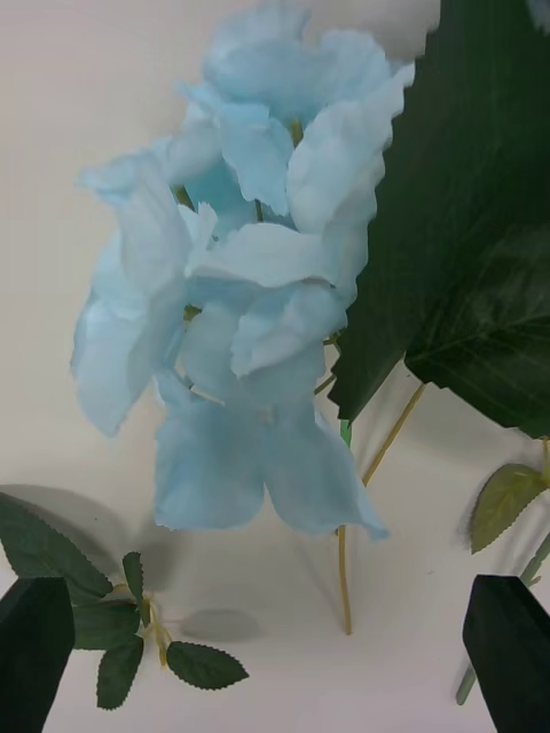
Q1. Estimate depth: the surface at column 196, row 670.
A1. roughly 24.0 centimeters

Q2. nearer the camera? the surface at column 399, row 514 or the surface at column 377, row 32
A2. the surface at column 377, row 32

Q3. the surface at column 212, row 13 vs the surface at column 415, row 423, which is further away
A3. the surface at column 415, row 423

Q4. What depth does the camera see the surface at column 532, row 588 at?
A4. roughly 27.3 centimeters

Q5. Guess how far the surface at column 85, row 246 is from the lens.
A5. roughly 18.0 centimeters

